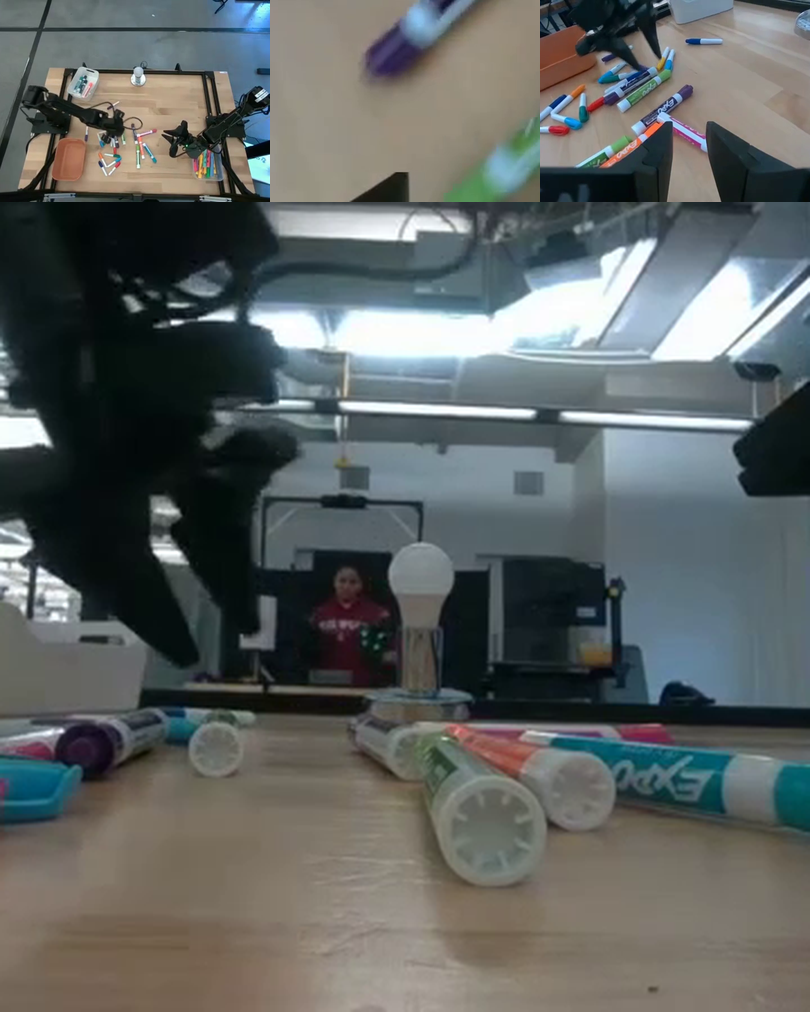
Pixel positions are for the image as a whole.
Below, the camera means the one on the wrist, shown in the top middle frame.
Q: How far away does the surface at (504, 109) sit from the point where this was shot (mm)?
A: 165mm, roughly.
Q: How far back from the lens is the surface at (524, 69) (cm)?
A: It's 16.3cm away.
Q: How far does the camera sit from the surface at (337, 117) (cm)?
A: Somewhere near 21.2cm.
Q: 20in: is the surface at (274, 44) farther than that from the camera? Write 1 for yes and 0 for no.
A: 0
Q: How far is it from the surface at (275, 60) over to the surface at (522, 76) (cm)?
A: 15.3cm or so.
